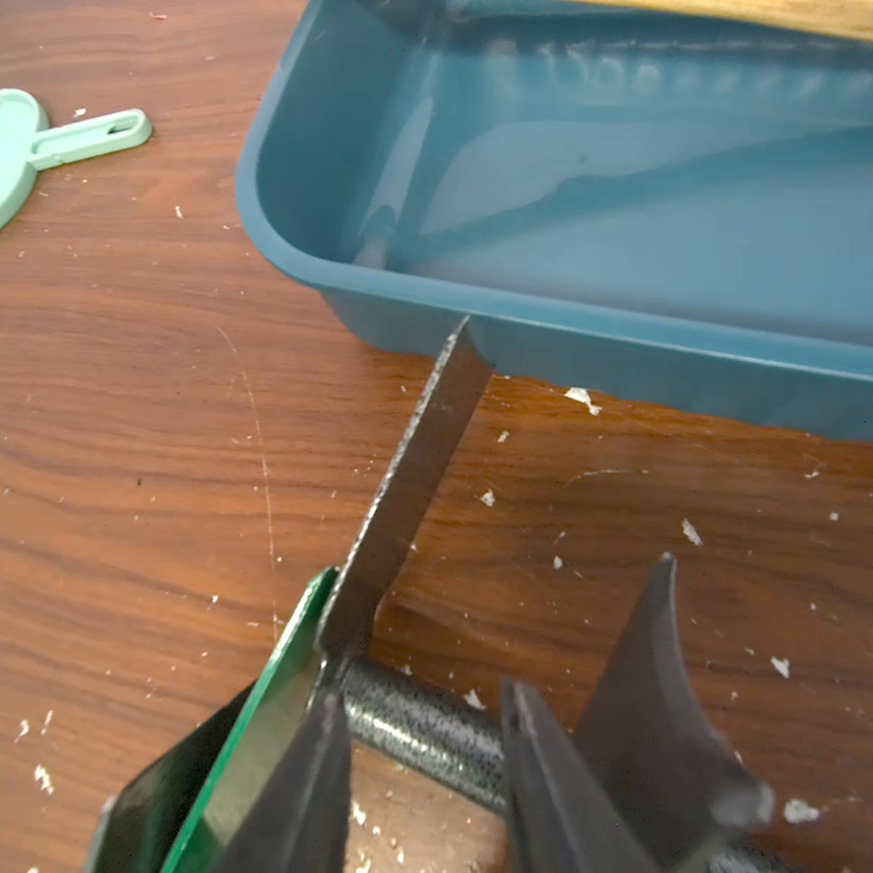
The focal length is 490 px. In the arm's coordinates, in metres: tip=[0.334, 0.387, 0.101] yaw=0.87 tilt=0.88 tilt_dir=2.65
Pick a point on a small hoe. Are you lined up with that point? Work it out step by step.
Small hoe: at (415, 727)
Where the gripper would land if lowered straight down: (477, 700)
Offset right in the picture ≈ -0.018 m
Offset up in the picture ≈ -0.006 m
Picture right, in the arm's axes = (cos(yaw), sin(yaw)) = (cos(0.87), sin(0.87)) = (0.645, 0.764)
Picture up, in the arm's axes = (-sin(yaw), cos(yaw)) = (-0.764, 0.645)
Move = offset right × picture right + offset up × picture up = -0.018 × (0.645, 0.764) + (-0.006) × (-0.764, 0.645) = (-0.007, -0.018) m
New position = tip + move = (0.334, 0.387) + (-0.007, -0.018) = (0.327, 0.369) m
Length of the move = √((-0.007)² + (-0.018)²) = 0.019 m
Lined up (within 0.02 m)? 0.019 < 0.02, so yes
